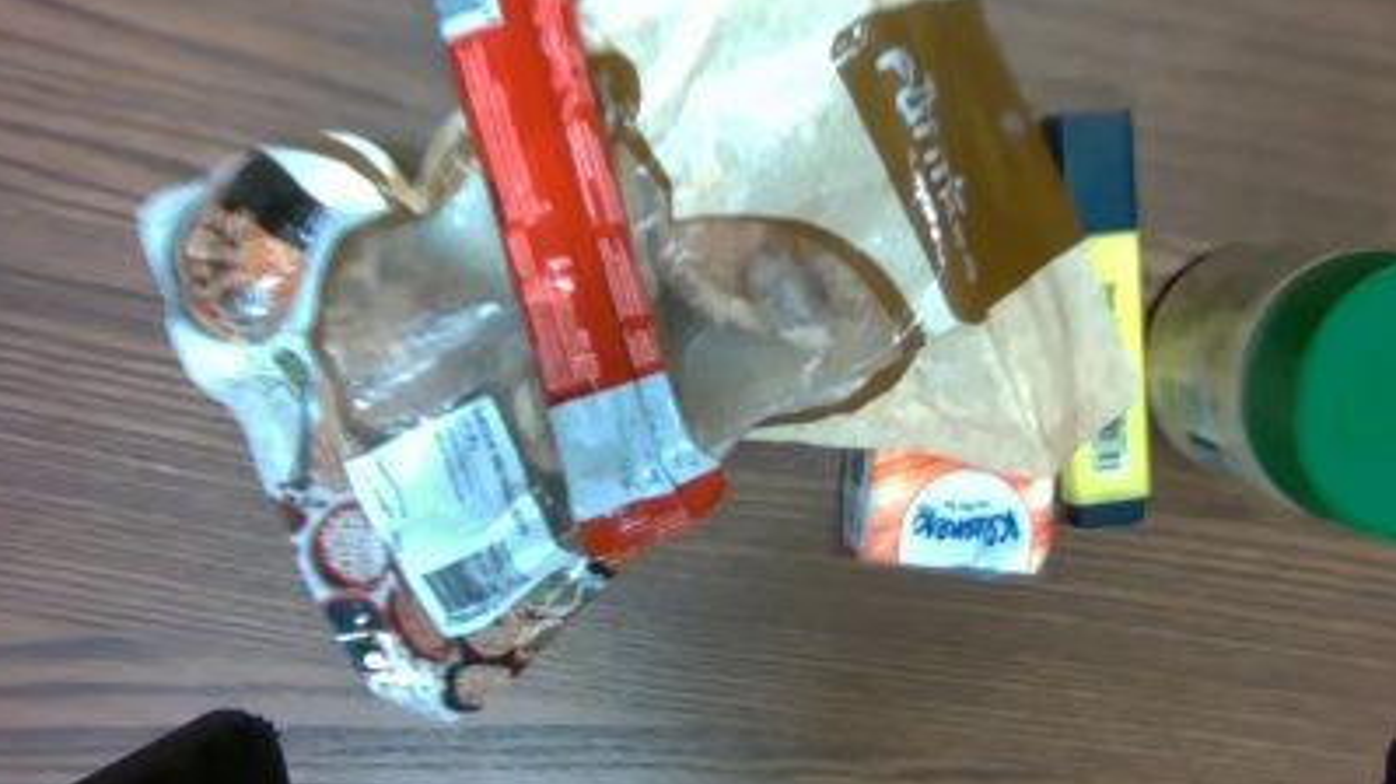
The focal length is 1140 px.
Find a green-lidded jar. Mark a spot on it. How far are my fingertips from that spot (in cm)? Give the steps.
Where the fingertips would meet: at (838, 775), depth ≈ 9.5 cm
Green-lidded jar: at (1352, 383), depth ≈ 25.0 cm
Forward = object depth - fingertip depth = 25.0 - 9.5 = 15.5 cm
Right of the fingertips ≈ 11.3 cm
Down from the fingertips ≈ -2.9 cm
Distance = √(forward² + right² + down²) = √(15.5² + 11.3² + (-2.9)²) = 19.4 cm
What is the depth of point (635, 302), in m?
0.235
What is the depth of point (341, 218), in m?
0.259
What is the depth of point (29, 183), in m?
0.278
